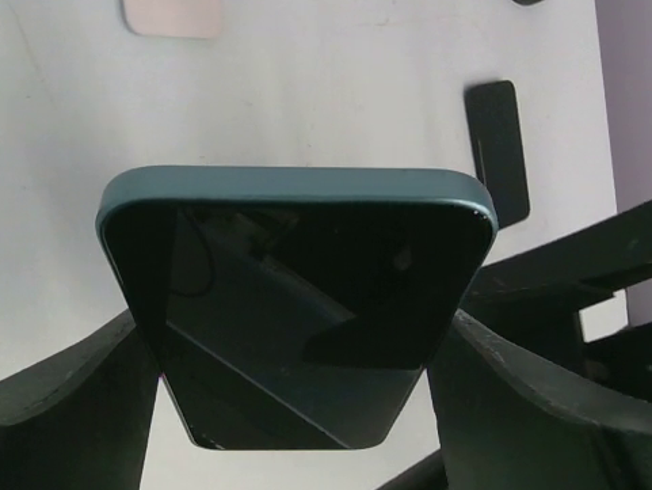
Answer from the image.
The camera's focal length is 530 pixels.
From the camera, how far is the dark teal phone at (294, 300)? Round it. It's roughly 4 in from the lens.
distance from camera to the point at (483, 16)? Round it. 21 in from the camera.
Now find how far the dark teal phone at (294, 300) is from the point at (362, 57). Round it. The distance is about 15 in.
